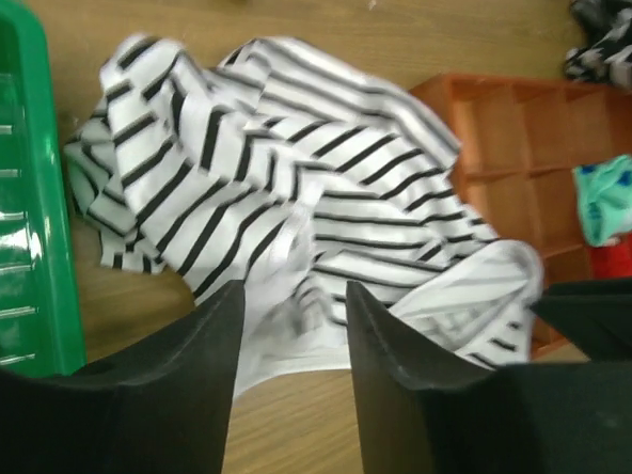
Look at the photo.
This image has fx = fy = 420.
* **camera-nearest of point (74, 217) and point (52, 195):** Point (52, 195).
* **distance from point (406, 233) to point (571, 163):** 25.3 cm.
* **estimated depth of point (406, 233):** 30.6 cm.
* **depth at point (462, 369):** 7.3 cm.
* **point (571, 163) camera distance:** 43.8 cm.
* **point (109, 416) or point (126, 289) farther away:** Point (126, 289).
